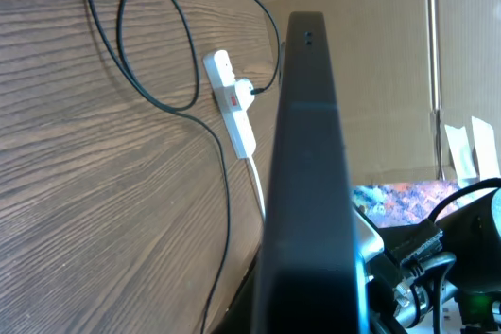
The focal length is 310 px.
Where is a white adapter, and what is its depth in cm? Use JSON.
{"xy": [235, 97], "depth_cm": 53.9}
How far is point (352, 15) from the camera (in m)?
0.813
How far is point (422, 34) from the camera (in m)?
0.789
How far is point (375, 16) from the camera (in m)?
0.799
